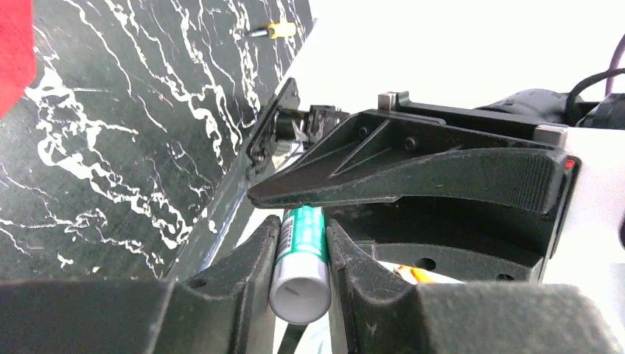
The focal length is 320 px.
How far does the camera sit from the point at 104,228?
31.0 centimetres

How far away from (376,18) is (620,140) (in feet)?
2.109

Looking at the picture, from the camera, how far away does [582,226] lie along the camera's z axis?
0.417 feet

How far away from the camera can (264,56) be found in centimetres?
52.6

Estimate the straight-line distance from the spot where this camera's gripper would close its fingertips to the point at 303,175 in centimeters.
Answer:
2.0

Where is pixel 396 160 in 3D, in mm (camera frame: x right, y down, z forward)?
(42, -9, 151)

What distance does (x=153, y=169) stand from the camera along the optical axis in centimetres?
35.4

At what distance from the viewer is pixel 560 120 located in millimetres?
187

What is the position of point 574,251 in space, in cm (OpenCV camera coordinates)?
(11.3, 3.0, 13.3)

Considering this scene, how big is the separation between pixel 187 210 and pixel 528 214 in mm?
383

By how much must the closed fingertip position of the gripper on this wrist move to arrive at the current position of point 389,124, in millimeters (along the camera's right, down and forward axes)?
(44, -46, 10)

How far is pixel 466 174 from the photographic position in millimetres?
124

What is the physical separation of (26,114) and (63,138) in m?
0.031

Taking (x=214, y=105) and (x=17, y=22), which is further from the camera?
(x=214, y=105)

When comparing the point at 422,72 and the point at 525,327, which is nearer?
the point at 525,327

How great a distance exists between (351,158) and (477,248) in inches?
2.69

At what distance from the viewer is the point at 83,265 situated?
0.973ft

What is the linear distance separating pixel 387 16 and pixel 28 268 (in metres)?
0.693

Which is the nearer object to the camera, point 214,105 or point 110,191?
point 110,191

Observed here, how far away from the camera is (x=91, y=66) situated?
270mm

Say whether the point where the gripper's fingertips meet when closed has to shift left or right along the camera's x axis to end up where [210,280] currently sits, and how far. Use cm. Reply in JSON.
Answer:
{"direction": "left", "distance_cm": 2.0}

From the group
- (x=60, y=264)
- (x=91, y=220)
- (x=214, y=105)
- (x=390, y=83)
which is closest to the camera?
(x=60, y=264)

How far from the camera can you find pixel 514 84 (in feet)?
2.215

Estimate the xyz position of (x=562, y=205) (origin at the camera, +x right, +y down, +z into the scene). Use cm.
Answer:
(10.1, 1.0, 12.4)

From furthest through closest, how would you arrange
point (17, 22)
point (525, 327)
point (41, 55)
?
point (41, 55)
point (17, 22)
point (525, 327)

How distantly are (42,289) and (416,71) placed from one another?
805 mm

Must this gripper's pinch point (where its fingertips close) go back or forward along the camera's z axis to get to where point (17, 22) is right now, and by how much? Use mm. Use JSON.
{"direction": "forward", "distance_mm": 60}
